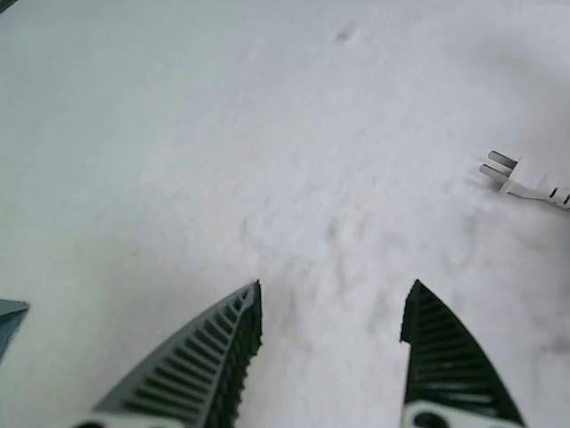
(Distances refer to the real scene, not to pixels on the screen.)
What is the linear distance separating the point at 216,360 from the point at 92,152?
22.9cm

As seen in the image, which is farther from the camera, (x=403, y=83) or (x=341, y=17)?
(x=341, y=17)

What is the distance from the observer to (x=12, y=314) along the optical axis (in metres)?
0.207

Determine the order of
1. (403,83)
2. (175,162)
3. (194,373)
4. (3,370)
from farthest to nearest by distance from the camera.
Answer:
(403,83) → (175,162) → (3,370) → (194,373)

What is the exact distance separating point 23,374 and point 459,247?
0.227 m

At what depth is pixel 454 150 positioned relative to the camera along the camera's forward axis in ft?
0.810

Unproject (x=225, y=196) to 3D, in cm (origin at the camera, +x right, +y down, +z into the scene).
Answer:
(-3.6, -1.1, 24.4)

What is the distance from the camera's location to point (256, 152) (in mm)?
261

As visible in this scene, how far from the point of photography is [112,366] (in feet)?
0.636

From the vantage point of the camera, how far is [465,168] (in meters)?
0.239

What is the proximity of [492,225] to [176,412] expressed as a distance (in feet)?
0.635

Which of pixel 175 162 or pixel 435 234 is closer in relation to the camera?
pixel 435 234

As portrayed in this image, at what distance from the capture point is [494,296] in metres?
0.195

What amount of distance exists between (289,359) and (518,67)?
254mm

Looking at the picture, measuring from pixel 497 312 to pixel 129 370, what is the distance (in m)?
0.176

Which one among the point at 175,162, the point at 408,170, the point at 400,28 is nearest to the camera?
the point at 408,170

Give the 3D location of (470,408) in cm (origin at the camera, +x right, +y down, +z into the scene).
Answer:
(3.7, 3.8, 8.0)

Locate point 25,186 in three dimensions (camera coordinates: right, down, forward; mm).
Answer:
(-170, -19, 264)

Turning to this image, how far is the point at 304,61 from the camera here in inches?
12.18

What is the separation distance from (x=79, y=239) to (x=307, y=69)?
0.196 meters

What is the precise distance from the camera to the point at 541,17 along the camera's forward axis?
0.312m

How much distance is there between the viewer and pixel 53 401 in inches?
7.38

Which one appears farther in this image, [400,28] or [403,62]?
[400,28]
